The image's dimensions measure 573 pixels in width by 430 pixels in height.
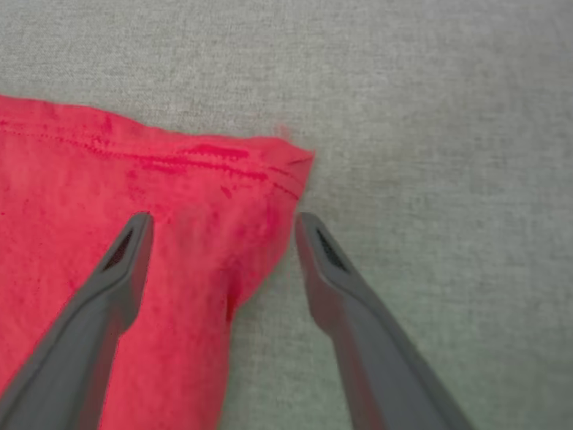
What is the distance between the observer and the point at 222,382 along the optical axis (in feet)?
0.40

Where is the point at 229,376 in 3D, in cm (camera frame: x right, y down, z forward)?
(-1.9, 5.5, 12.2)

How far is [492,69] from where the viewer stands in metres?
0.15

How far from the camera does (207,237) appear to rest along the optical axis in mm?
128

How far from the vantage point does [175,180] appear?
0.13 m

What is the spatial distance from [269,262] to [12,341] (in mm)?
102

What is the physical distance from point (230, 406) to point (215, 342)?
2.2cm

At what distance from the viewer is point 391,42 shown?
0.16 metres

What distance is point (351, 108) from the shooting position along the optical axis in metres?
0.15

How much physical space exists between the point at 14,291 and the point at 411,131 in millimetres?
166

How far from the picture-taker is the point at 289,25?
160 mm

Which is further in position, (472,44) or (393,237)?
(472,44)

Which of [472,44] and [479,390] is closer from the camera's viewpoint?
[479,390]

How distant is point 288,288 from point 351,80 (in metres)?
0.09

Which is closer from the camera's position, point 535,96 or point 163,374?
point 163,374

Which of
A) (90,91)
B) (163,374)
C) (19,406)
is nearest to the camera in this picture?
(19,406)

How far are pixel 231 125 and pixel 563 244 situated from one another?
0.13 meters

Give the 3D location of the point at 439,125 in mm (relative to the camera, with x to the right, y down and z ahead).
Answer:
(58, -35, 147)

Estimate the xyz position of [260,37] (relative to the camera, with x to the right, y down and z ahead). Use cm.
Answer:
(-1.1, -8.0, 15.7)

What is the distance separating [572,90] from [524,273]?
78mm

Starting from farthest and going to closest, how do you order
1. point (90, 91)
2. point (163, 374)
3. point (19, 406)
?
point (90, 91) > point (163, 374) > point (19, 406)

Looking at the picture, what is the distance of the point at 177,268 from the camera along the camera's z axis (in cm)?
12.6

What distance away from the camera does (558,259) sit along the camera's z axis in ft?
0.45
